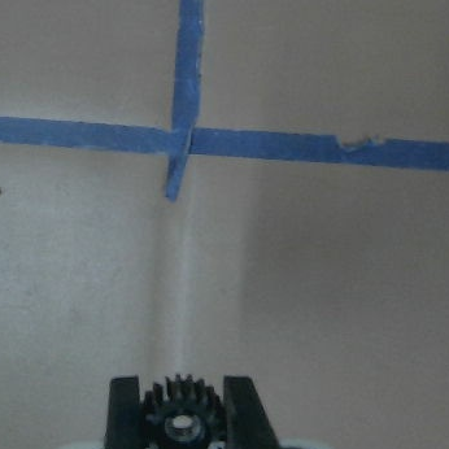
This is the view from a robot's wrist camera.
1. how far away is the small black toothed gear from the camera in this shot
around 16.2 centimeters
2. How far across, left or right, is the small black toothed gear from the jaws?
right: 0.1 centimeters
